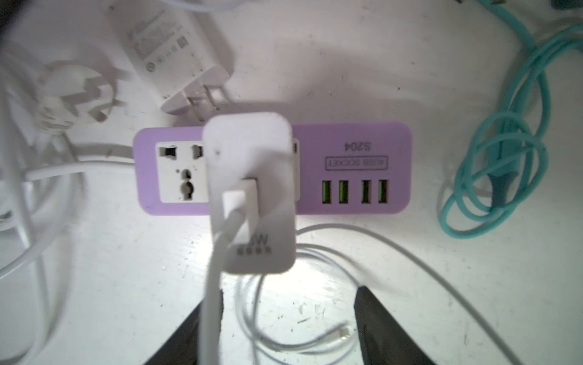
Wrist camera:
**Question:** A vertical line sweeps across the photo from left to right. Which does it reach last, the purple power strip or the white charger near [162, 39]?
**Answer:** the purple power strip

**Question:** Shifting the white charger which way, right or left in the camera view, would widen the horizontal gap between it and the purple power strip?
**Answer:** left

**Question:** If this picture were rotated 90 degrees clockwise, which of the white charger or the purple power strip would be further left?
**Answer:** the purple power strip

